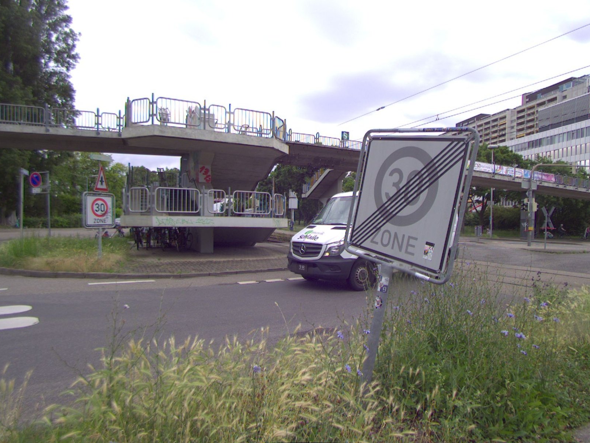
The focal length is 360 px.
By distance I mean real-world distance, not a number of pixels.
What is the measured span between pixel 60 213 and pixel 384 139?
48284 mm

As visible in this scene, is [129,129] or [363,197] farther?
[129,129]

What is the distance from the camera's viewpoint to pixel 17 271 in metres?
9.96

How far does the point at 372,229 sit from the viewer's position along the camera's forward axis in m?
2.58

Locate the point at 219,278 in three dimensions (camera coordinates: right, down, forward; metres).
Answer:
(-1.85, 1.35, 8.99)

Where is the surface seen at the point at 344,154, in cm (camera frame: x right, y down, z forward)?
(350, -444, 2520)

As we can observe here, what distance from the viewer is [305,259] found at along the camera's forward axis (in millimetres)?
8623

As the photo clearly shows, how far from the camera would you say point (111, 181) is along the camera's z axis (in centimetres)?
8072

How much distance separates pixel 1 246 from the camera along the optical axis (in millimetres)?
11177

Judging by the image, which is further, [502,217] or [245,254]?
[502,217]

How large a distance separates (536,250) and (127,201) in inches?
753

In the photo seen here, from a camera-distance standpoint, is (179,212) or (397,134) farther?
(179,212)

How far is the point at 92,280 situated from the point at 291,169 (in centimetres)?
3462

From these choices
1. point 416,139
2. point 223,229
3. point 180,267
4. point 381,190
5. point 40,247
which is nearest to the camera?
point 416,139

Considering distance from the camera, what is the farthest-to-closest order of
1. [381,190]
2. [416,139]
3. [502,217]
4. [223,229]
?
[502,217]
[223,229]
[381,190]
[416,139]

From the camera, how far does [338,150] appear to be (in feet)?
80.2

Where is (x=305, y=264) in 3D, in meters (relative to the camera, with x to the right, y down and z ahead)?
(0.25, 0.96, 8.40)

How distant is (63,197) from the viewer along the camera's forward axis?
49.7 metres

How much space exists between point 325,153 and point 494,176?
18156 millimetres

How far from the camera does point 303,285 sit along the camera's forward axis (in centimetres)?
830

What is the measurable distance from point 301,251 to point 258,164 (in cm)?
856

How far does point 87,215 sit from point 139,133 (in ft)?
10.8

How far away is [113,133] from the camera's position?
19345 mm
